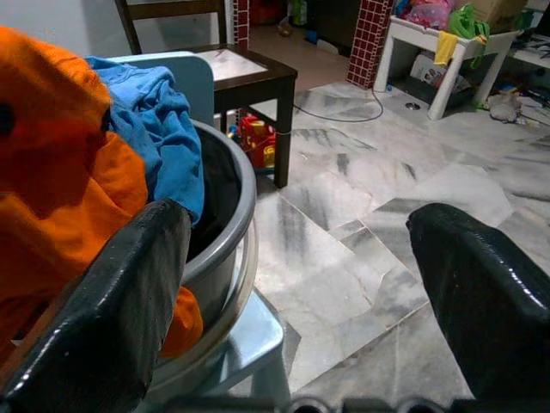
Say which is nearer to the lens: the point at (x=310, y=241) or the point at (x=128, y=78). Use a full sentence. Answer: Comparing the point at (x=310, y=241) with the point at (x=128, y=78), the nearer to the camera is the point at (x=128, y=78).
Say which is nearer to the lens: the point at (x=284, y=118) or the point at (x=464, y=344). Use a full sentence. Answer: Comparing the point at (x=284, y=118) with the point at (x=464, y=344), the nearer to the camera is the point at (x=464, y=344).
Say which is nearer to the lens: the point at (x=180, y=250) or the point at (x=327, y=200). Use a full sentence. Answer: Comparing the point at (x=180, y=250) with the point at (x=327, y=200), the nearer to the camera is the point at (x=180, y=250).
Measure the point at (x=310, y=241) to the point at (x=187, y=224), straight line. Use a full sentence. Answer: Between the point at (x=310, y=241) and the point at (x=187, y=224), the distance is 101.1 cm.
From this vantage point, how far off is the point at (x=187, y=224)? Use a full sentence. Answer: The distance from the camera to the point at (x=187, y=224) is 10.5 cm.
How far would I have to move to get from the point at (x=284, y=118) to the point at (x=464, y=344) in a straight line? Use a full sentence. Answer: The vector from the point at (x=284, y=118) to the point at (x=464, y=344) has a length of 110.4 cm.
